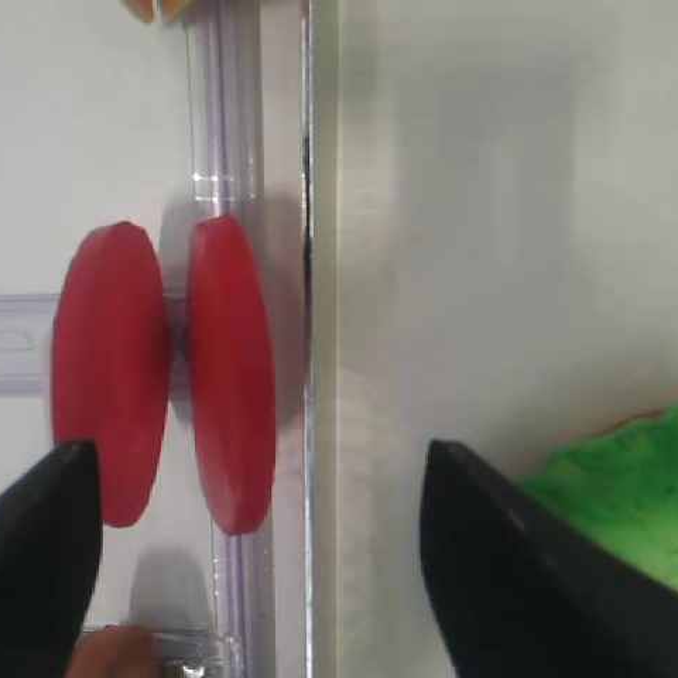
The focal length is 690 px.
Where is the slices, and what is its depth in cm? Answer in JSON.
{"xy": [232, 370], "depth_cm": 15.3}
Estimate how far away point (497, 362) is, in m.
0.222
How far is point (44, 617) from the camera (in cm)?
9.4
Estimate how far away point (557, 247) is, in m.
0.212
